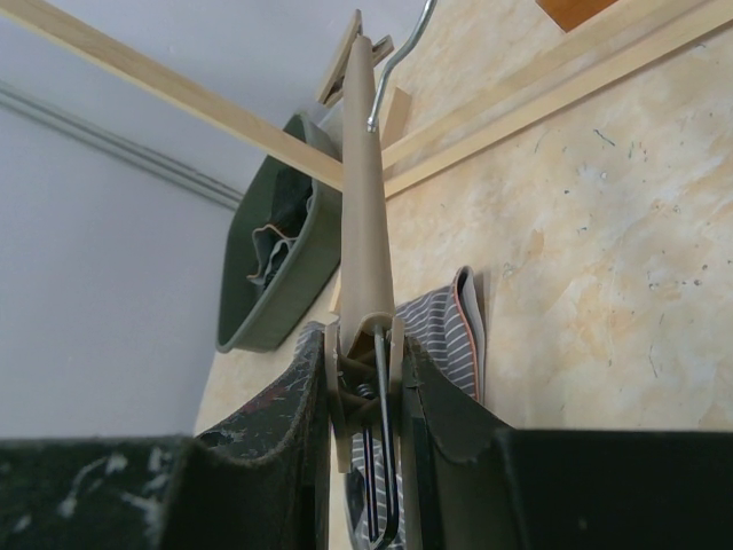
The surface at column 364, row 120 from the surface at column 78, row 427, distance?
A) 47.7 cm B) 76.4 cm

B)

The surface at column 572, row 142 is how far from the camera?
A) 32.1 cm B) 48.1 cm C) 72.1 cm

A)

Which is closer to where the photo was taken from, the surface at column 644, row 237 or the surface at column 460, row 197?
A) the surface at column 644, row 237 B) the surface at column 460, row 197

A)

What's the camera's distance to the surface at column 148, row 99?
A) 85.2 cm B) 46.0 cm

A)

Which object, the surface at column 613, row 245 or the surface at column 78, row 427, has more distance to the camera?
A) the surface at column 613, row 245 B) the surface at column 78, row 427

B)

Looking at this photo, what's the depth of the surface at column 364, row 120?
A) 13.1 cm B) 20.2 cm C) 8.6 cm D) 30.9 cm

B)

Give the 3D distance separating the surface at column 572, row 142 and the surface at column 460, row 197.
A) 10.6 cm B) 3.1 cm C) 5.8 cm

A)

